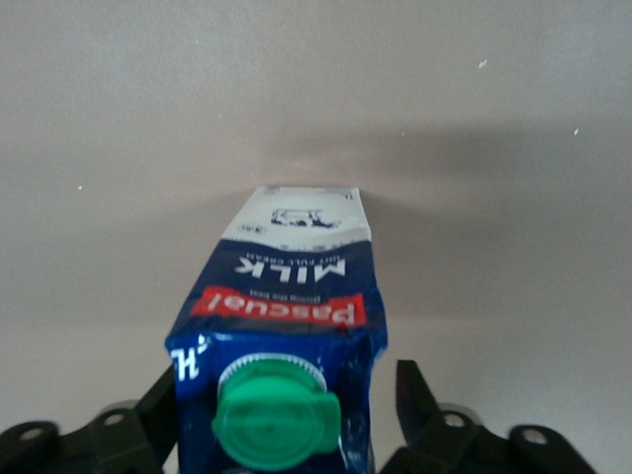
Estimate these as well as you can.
What distance separates the surface at [243, 279] from the camera (centimetres)?
14.4
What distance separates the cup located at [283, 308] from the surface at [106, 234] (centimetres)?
not visible
